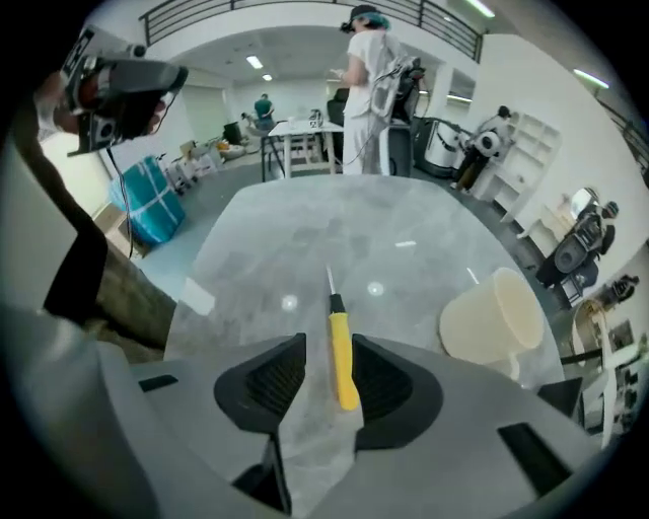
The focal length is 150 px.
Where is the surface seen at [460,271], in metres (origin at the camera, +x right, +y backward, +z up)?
(0.232, -0.216, -0.018)

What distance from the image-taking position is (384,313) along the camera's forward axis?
177 millimetres

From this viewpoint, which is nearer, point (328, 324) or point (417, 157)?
point (328, 324)

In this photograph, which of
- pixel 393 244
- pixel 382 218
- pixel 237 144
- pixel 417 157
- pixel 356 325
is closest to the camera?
pixel 356 325

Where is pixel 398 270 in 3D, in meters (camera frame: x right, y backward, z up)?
(0.106, -0.216, -0.014)

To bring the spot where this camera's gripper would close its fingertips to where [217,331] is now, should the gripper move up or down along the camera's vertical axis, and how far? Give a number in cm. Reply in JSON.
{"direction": "down", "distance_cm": 3.5}

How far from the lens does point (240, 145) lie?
12.767ft

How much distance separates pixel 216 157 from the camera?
9.526ft

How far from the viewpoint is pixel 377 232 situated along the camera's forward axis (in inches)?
10.45

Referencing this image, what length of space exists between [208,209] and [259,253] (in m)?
2.342

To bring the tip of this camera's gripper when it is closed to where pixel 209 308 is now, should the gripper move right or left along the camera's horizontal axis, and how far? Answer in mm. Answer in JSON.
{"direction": "left", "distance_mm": 153}

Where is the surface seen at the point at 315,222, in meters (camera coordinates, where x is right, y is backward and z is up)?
(-0.021, -0.280, 0.072)

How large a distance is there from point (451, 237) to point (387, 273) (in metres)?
0.192

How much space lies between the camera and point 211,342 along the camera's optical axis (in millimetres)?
147

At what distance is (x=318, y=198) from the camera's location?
33.4 centimetres

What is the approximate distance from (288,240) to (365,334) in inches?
7.16

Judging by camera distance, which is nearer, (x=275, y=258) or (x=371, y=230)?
(x=275, y=258)

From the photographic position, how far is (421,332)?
160 millimetres

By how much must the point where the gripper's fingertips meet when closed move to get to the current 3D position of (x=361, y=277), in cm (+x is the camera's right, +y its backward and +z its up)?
(5.5, -10.2, 3.0)

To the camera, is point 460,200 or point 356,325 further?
point 460,200

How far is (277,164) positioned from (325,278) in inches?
115.75

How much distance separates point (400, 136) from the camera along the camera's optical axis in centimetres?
75.9

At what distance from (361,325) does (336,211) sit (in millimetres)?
224

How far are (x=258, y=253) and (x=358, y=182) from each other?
0.325m

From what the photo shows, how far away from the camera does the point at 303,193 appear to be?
350mm

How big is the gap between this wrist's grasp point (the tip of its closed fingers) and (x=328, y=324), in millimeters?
66

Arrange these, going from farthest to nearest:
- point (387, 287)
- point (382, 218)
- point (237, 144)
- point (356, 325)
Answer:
point (237, 144), point (382, 218), point (387, 287), point (356, 325)
